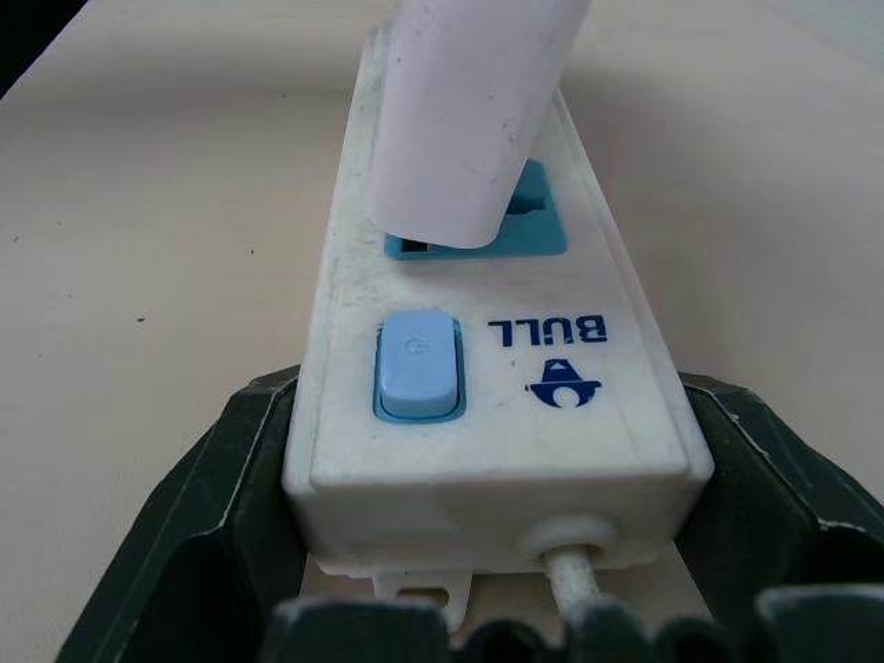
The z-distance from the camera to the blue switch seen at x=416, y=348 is 0.077 meters.
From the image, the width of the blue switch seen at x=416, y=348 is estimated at 0.011 meters.
